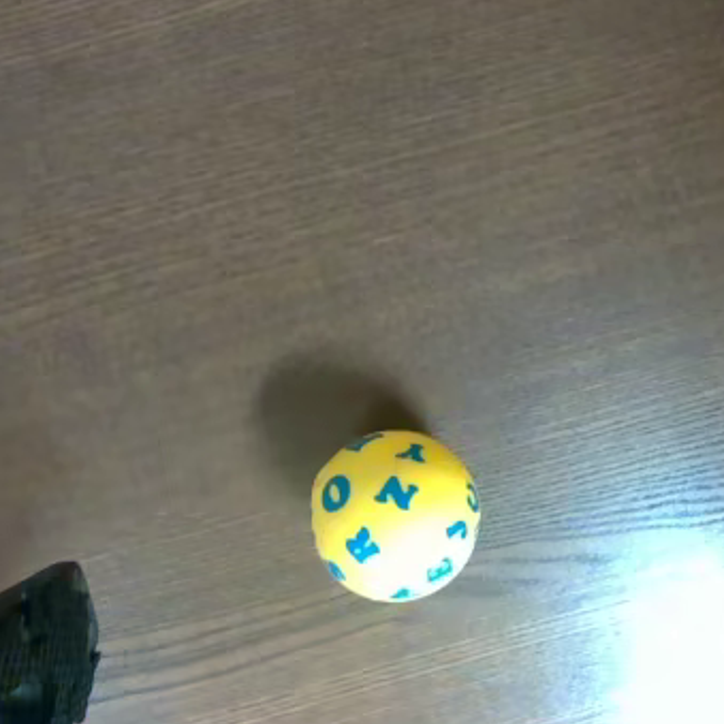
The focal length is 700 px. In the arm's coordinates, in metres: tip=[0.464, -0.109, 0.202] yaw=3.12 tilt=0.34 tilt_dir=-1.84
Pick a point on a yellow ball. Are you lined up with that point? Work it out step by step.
Yellow ball: at (396, 498)
Going straight down, the gripper lands at: (387, 380)
Offset right in the image ≈ 0.002 m
Offset up in the image ≈ -0.034 m
Image right, in the arm's axes = (cos(yaw), sin(yaw)) = (cos(3.12), sin(3.12)) = (-1.000, 0.022)
Image up, in the arm's axes = (-sin(yaw), cos(yaw)) = (-0.022, -1.000)
Move = offset right × image right + offset up × image up = 0.002 × (-1.000, 0.022) + (-0.034) × (-0.022, -1.000) = (-0.001, 0.034) m
Target = tip + move = (0.464, -0.109) + (-0.001, 0.034) = (0.463, -0.075) m
Distance to move = √((-0.001)² + 0.034²) = 0.034 m
Lined up (within 0.02 m)? 0.034 ≥ 0.02, so no
